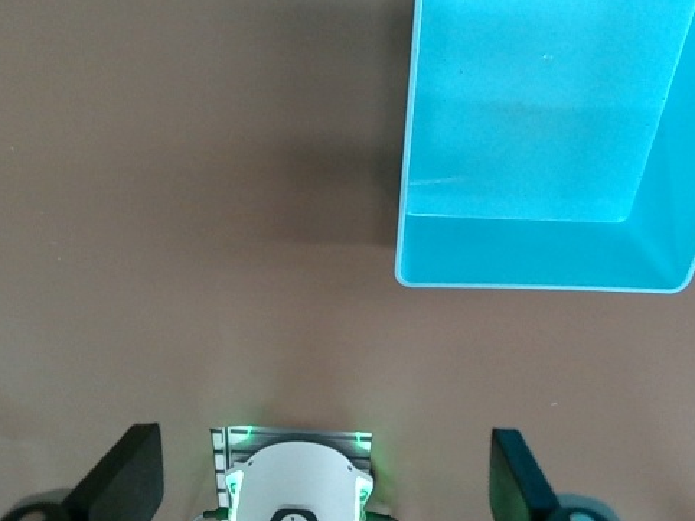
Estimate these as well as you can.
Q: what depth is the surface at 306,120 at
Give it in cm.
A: The depth is 47.6 cm.
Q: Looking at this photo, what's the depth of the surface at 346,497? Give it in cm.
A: The surface at 346,497 sits about 68.0 cm away.
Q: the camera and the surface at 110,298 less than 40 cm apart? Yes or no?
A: no
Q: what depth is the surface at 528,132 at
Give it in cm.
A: The surface at 528,132 sits about 47.5 cm away.
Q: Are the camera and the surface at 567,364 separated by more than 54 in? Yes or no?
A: no
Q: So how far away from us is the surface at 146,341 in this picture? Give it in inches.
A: About 24.2 in.
